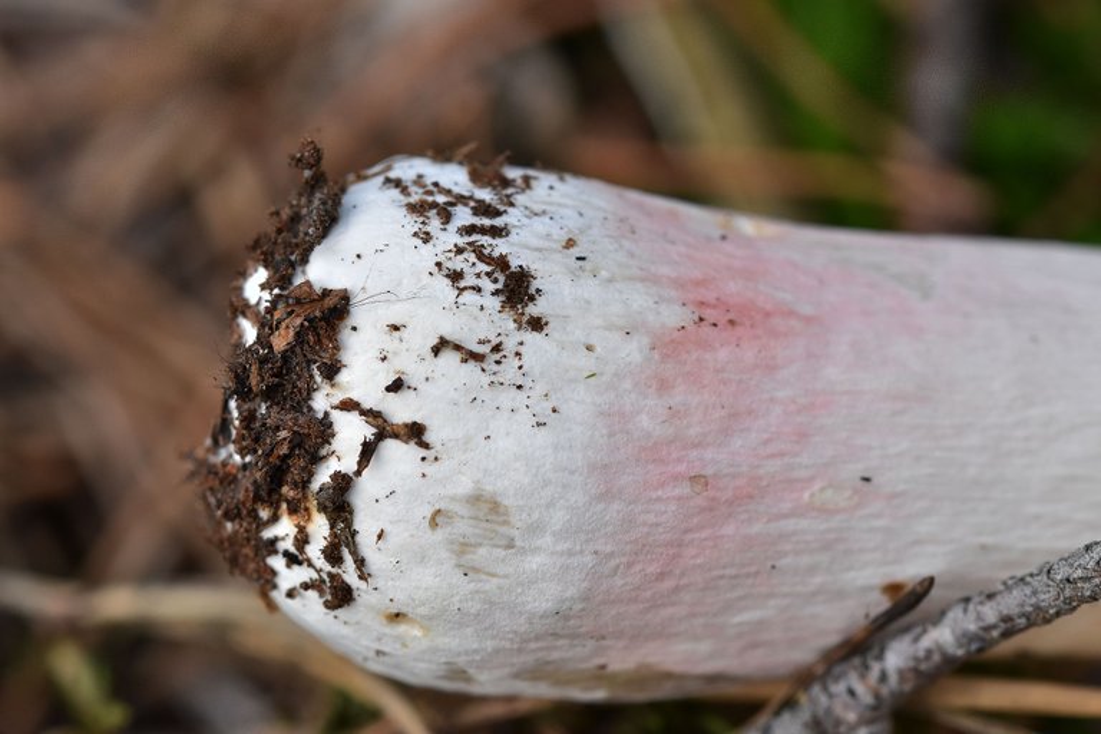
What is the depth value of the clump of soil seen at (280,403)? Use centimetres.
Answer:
8.0 cm
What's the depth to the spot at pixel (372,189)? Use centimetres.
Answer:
8.4 cm
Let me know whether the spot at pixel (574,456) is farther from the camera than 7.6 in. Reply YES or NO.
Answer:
NO
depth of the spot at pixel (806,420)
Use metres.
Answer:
0.082 m
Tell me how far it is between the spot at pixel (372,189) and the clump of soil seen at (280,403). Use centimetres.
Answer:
1.3 cm
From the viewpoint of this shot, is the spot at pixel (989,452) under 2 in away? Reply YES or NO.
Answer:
NO
